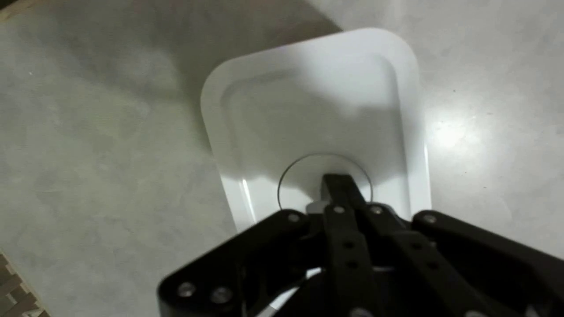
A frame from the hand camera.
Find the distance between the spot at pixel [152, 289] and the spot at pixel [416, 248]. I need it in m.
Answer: 0.445 m
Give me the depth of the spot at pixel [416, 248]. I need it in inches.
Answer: 3.8 in
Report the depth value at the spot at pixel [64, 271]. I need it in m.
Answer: 0.460 m
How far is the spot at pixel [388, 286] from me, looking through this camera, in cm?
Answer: 8.9 cm
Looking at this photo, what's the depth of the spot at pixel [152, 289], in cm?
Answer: 44.9 cm
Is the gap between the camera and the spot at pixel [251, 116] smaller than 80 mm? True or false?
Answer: false
